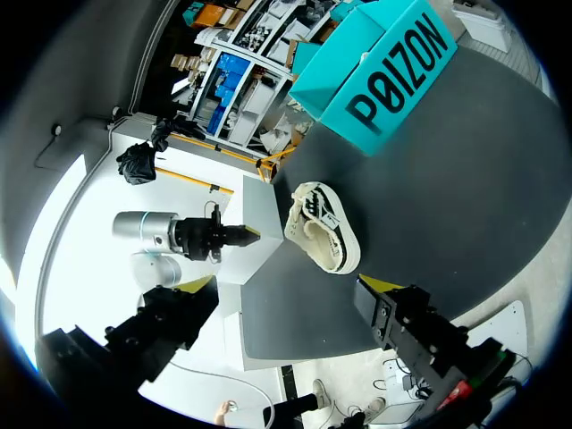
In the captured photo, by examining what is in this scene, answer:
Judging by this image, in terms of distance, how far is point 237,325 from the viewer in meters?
1.115

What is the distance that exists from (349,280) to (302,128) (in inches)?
76.16

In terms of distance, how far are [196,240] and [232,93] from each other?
84.57 inches

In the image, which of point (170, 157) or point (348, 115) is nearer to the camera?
point (348, 115)

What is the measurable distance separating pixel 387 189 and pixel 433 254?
15.1 centimetres

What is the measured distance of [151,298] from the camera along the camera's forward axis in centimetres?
6.4

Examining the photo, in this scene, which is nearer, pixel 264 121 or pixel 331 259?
pixel 331 259

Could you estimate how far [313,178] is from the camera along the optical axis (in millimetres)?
549

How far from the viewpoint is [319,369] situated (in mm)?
1091

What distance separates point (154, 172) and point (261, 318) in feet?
4.527

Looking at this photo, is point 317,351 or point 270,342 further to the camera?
point 270,342

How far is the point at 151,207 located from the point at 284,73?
2070 mm

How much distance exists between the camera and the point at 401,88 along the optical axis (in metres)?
0.247

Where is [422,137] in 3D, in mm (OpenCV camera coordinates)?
(249, -140, 262)

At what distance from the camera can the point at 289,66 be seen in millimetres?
1582

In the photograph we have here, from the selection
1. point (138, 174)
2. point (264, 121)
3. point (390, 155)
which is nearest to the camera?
point (390, 155)

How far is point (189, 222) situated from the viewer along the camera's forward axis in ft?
1.201

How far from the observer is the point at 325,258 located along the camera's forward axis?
36.8cm

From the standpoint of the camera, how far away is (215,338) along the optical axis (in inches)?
50.14

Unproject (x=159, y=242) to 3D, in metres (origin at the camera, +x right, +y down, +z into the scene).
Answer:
(-0.278, 0.065, 0.335)

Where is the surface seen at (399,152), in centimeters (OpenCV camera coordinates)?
(21.7, -11.7, 30.5)

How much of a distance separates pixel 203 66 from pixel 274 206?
213.5 centimetres

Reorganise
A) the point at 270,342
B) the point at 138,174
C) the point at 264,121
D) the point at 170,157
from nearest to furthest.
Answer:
the point at 270,342, the point at 138,174, the point at 170,157, the point at 264,121
